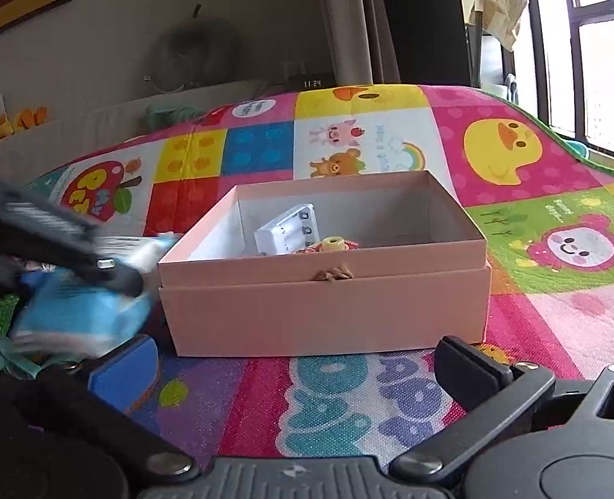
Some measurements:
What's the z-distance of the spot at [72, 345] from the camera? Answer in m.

The spot at [72, 345] sits about 0.198 m away.

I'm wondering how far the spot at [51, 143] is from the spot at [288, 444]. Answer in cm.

Around 151.9 cm.

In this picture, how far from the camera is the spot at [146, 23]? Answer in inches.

The spot at [146, 23] sits about 52.3 in away.

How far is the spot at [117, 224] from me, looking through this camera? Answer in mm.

Roughly 535 mm.

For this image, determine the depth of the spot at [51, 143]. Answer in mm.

1304 mm or so.

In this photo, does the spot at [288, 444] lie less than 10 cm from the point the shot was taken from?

No

